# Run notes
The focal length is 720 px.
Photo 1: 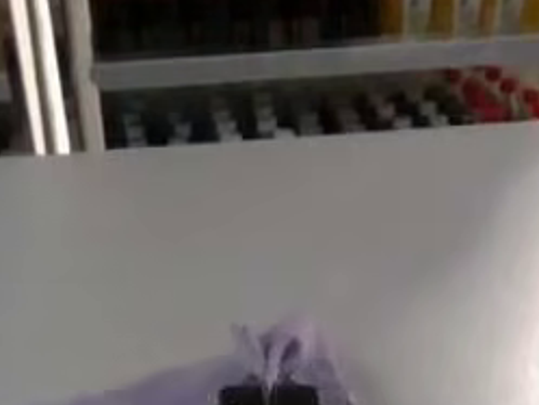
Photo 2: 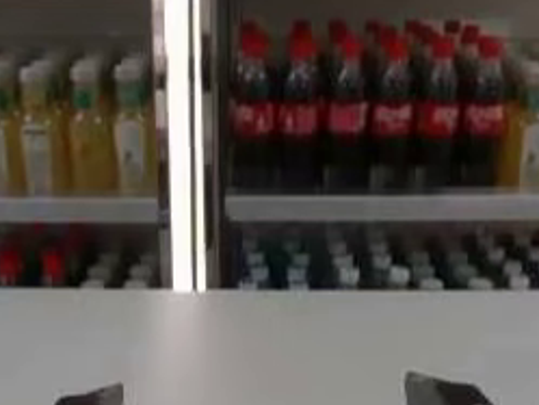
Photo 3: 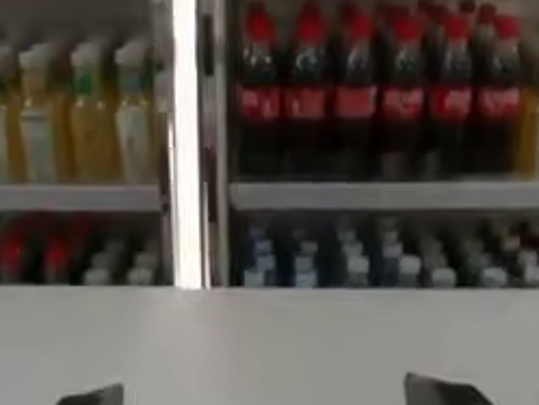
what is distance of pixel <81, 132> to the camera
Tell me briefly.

I'd estimate 108.6 cm.

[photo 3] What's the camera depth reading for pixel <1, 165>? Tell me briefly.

Roughly 108.8 cm.

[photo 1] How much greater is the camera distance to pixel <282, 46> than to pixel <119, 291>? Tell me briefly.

Around 69.7 cm deeper.

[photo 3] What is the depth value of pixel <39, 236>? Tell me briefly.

That's 122.1 cm.

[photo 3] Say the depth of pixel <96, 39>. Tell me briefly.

Around 116.1 cm.

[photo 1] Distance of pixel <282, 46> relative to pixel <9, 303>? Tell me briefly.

Close to 77.3 cm.

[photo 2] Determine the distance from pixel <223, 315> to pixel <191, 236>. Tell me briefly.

roughly 47.3 cm

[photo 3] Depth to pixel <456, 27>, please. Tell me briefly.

Somewhere near 106.9 cm.

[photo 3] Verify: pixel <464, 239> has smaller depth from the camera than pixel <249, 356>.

No.

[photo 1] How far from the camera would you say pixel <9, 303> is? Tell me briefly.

I'd estimate 35.3 cm.

